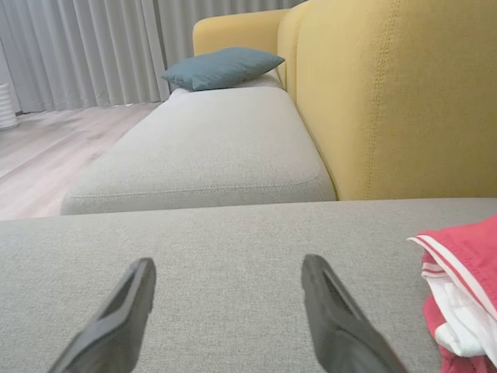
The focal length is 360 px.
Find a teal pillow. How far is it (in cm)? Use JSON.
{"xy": [218, 70], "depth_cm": 164.8}
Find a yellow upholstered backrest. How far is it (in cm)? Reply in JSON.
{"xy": [438, 49], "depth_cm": 48.8}
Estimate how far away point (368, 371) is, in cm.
7.1
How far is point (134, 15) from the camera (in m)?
3.363
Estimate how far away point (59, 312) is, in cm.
32.9
